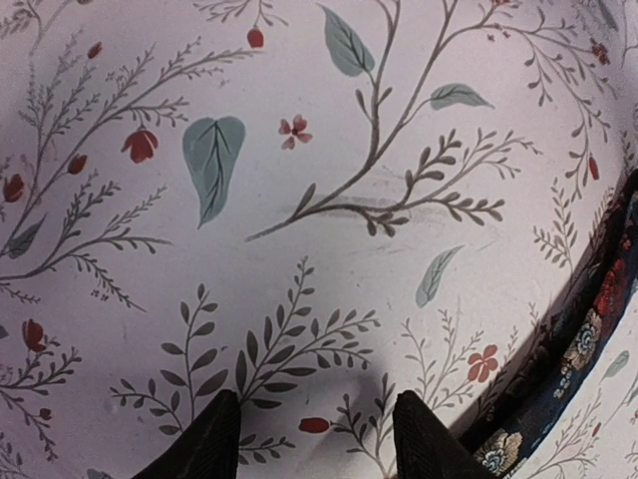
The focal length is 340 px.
The camera is separated from the spot at (380, 25) by 108 millimetres.
The camera is separated from the spot at (583, 261) by 114 millimetres.
The camera is separated from the spot at (261, 427) by 96 millimetres.
